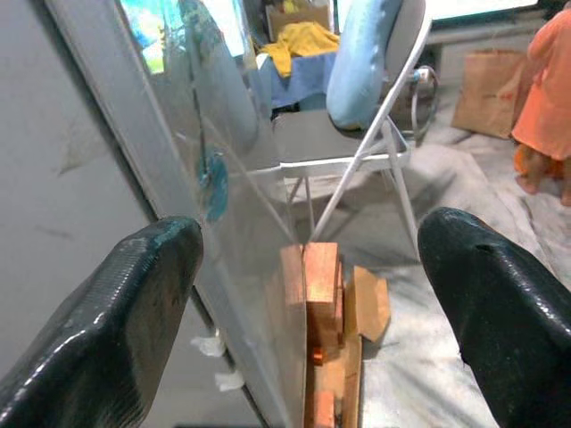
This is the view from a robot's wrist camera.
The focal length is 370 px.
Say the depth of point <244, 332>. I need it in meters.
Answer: Its depth is about 0.377 meters.
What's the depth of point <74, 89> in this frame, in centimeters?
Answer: Roughly 22.3 centimeters from the viewpoint.
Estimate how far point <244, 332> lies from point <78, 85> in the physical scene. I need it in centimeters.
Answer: Approximately 26.6 centimeters.
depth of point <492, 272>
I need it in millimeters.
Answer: It's 71 millimeters away.
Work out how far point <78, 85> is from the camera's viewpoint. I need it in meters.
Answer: Somewhere near 0.222 meters.
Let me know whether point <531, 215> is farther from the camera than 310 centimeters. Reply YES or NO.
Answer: NO.
